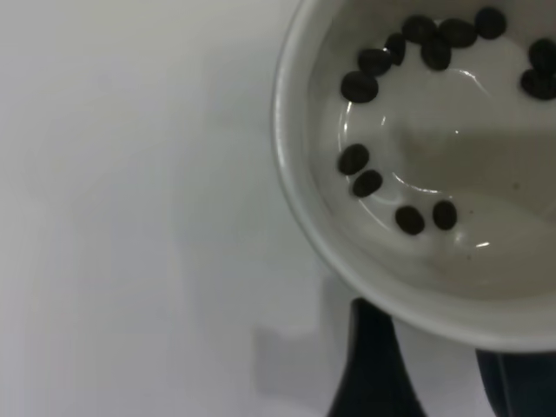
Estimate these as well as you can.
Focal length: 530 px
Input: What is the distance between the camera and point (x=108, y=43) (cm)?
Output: 21.9 cm
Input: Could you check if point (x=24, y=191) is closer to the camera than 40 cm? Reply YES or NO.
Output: YES
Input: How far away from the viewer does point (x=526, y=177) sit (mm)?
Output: 187 mm
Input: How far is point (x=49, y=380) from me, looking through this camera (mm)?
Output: 238 mm
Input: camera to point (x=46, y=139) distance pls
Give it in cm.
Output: 22.9 cm
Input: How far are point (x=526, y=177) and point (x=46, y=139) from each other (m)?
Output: 0.191 m
